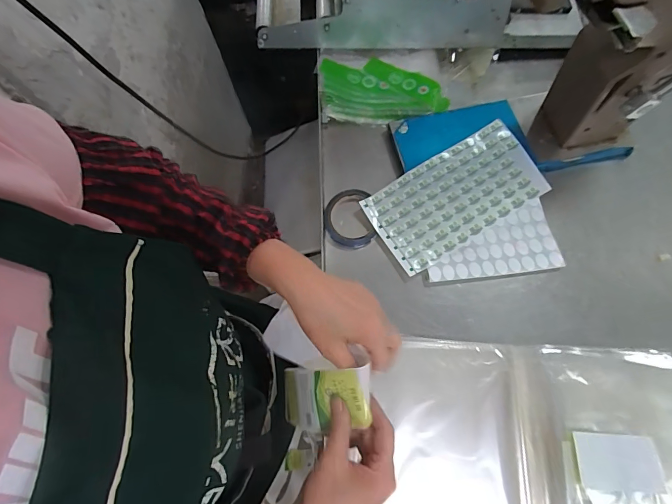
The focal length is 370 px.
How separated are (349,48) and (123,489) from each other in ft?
2.141

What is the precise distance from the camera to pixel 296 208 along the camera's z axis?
4.550 feet

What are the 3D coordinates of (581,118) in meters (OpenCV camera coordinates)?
(0.357, -0.195, 0.541)

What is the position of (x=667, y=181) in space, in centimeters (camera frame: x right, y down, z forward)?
(53.6, -11.5, 60.0)

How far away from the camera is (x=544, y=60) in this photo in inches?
26.41

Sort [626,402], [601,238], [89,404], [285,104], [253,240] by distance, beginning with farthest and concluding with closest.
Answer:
[285,104] → [601,238] → [626,402] → [253,240] → [89,404]

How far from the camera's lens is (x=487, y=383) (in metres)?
0.486

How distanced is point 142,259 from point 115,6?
0.600 m

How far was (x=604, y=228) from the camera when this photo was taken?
22.78 inches

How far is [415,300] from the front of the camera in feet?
1.790

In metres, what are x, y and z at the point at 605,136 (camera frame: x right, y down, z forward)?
(0.431, -0.185, 0.594)

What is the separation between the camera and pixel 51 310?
8.65 inches

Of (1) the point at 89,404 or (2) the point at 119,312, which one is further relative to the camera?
(2) the point at 119,312

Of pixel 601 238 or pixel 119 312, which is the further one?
pixel 601 238

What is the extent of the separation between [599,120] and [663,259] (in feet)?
0.759

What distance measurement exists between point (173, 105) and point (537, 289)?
2.596ft

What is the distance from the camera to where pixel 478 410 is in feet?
1.560

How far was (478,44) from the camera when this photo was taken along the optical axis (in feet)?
2.118

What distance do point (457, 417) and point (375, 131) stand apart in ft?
1.477

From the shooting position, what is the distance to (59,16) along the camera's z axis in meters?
0.524

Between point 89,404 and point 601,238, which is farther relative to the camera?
point 601,238

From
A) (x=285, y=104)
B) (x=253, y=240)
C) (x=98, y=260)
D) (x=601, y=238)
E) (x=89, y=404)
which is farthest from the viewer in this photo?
(x=285, y=104)

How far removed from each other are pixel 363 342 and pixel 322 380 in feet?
0.207
